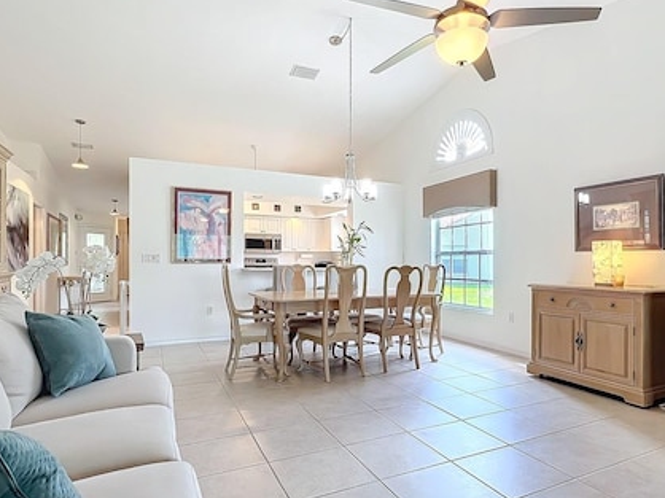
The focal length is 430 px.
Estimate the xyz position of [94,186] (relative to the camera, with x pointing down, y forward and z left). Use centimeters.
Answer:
(-135, 1010, 514)

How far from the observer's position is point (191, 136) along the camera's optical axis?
273 inches

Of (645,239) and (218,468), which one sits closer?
(218,468)

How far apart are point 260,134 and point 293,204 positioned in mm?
1637

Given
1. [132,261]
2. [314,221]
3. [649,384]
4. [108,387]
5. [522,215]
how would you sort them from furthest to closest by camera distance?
[314,221]
[132,261]
[522,215]
[649,384]
[108,387]

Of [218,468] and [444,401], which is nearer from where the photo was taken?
[218,468]

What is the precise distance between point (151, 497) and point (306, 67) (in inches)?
205

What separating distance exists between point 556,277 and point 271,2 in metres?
4.03

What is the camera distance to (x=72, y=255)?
11.8 meters

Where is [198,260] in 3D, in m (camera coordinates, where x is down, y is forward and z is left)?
(0.16, 6.16, 1.81)

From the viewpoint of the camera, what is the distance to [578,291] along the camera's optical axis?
353 cm

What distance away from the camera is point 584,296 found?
3488 millimetres

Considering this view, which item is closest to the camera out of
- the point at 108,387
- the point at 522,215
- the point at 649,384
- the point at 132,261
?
the point at 108,387

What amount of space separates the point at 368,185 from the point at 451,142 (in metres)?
1.51

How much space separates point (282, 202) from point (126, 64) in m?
3.58

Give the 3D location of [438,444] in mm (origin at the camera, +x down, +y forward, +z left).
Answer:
(1191, 2538, -654)

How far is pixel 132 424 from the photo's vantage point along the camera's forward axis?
1774mm

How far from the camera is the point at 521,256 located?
4794mm

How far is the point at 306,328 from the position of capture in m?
4.44

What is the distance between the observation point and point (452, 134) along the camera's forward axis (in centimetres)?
602

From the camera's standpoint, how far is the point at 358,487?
2088mm

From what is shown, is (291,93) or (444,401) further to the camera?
(291,93)

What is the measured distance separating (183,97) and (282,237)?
2.96 m
